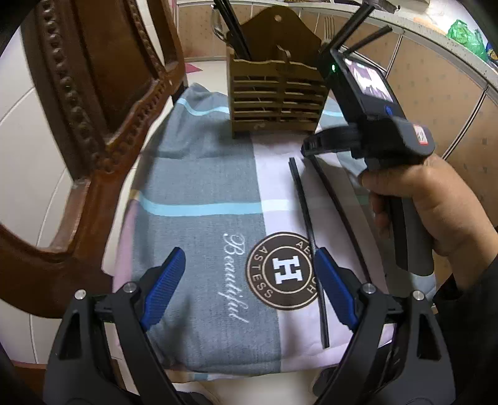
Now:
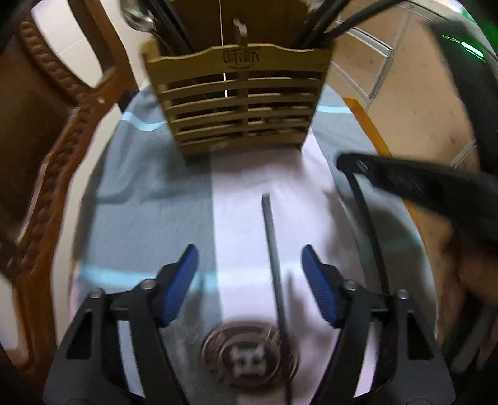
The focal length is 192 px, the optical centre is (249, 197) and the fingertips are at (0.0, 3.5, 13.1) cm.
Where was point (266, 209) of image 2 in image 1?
[293, 166]
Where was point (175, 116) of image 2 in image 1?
[235, 99]
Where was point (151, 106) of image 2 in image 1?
[198, 99]
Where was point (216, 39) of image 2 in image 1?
[265, 55]
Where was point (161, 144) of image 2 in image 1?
[211, 123]
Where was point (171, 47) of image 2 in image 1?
[240, 55]
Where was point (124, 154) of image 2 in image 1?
[180, 127]
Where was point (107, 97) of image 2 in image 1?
[173, 82]
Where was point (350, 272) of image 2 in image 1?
[353, 211]
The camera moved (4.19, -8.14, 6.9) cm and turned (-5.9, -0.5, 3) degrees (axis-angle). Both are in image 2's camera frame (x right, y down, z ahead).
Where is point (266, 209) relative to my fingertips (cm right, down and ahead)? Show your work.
Match in image 1: (293, 166)
Lens distortion: small
Without the rotation = (293, 166) rotated by (5.9, 0.5, -3) degrees = (294, 143)
Parallax in y = 143 - 209 = -66 px
Pixels from centre = 143 - 197 = -54 px
Depth = (focal length * move down - pixels from centre * move ahead) / parallax = (192 * (-8.14) - (-54) * 6.9) / (-66) = (-1562.88 - (-372.6)) / (-66) = -1190.28 / (-66) = 18.0 cm
Right of the camera = (x - centre x) * depth / focal length = (266 - 249) * 18.0 / 192 = 1.6 cm
Down from the camera = (y - centre y) * depth / focal length = (209 - 197) * 18.0 / 192 = 1.1 cm
Offset = (right, down, depth) - fingertips = (1.6, 1.1, 18.0) - (0.0, 3.5, 13.1) = (1.6, -2.4, 4.9) cm
Would the fingertips close on that exact spot? no
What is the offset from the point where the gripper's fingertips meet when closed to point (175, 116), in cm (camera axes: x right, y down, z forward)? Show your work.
Match in image 1: (235, 99)
Lens distortion: too large to triangulate
Depth by eye ≈ 14.6 cm
Right of the camera ≈ -6.4 cm
Down from the camera ≈ -7.0 cm
Offset = (right, down, depth) - fingertips = (-6.4, -7.0, 14.6) - (0.0, 3.5, 13.1) = (-6.4, -10.5, 1.5) cm
Would the fingertips close on that exact spot? no
